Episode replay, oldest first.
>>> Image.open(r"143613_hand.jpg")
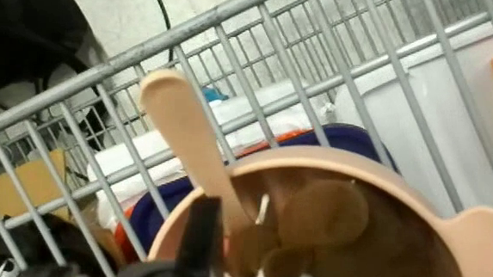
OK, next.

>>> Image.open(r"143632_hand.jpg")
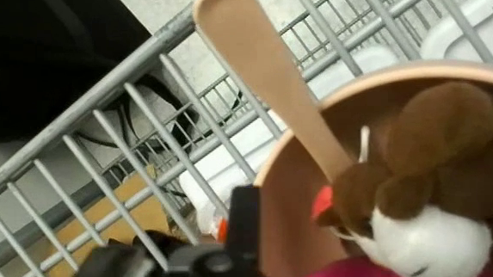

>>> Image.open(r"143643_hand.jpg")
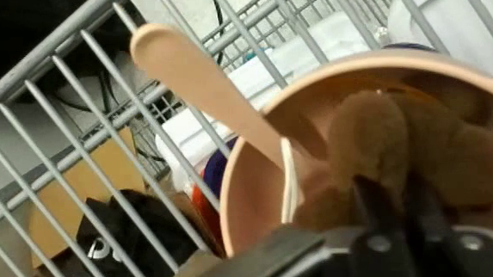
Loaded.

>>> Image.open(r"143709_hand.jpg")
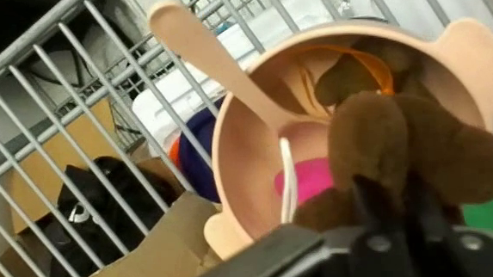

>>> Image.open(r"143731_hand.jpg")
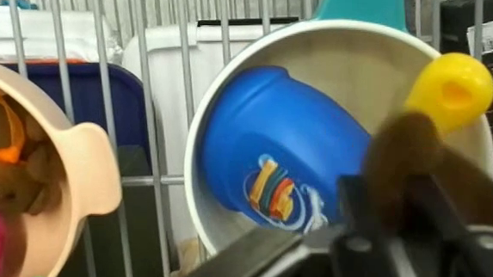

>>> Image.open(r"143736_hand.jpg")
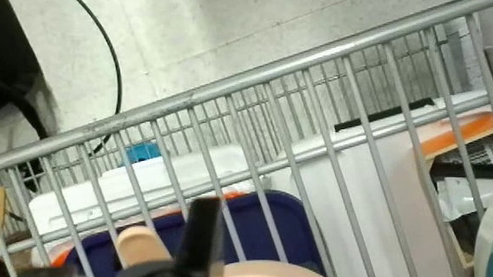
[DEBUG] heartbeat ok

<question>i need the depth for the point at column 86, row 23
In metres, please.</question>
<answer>Its depth is about 1.061 meters.</answer>
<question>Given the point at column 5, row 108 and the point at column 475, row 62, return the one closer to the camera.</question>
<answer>the point at column 475, row 62</answer>
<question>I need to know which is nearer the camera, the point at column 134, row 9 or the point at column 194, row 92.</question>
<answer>I'd say the point at column 194, row 92.</answer>
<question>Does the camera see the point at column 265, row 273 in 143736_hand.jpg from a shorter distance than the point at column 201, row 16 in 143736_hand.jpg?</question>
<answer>Yes</answer>
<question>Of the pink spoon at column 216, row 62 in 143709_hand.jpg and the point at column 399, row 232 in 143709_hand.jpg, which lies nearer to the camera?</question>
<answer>The point at column 399, row 232 in 143709_hand.jpg is in front.</answer>
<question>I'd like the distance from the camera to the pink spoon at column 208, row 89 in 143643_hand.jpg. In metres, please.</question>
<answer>It's about 0.183 meters away.</answer>
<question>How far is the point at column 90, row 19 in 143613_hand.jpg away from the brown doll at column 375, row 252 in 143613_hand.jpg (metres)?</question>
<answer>It's about 0.915 meters.</answer>
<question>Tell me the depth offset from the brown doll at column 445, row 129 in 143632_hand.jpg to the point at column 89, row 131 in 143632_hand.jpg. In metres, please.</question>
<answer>0.947 meters farther.</answer>
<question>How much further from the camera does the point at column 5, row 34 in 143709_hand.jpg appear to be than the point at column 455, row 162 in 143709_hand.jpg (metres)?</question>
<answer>The point at column 5, row 34 in 143709_hand.jpg sits 0.692 meters further back.</answer>
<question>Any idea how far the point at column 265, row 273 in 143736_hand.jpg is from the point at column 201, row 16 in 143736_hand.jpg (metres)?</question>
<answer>~0.806 meters</answer>
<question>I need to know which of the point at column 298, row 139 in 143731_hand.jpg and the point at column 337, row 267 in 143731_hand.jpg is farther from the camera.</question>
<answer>The point at column 298, row 139 in 143731_hand.jpg is deeper.</answer>
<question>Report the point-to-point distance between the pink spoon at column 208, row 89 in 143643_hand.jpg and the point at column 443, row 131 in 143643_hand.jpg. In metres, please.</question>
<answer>Best guess: 0.067 meters.</answer>
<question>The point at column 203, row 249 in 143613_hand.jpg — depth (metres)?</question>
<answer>Roughly 0.127 meters from the viewpoint.</answer>
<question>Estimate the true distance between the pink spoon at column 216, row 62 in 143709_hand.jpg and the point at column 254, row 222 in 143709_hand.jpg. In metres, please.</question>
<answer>0.086 meters or so.</answer>
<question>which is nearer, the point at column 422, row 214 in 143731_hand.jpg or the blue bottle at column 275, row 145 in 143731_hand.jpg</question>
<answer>That would be the point at column 422, row 214 in 143731_hand.jpg.</answer>
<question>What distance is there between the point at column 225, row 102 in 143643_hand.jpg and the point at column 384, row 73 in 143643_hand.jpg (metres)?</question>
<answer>Somewhere around 0.051 meters.</answer>
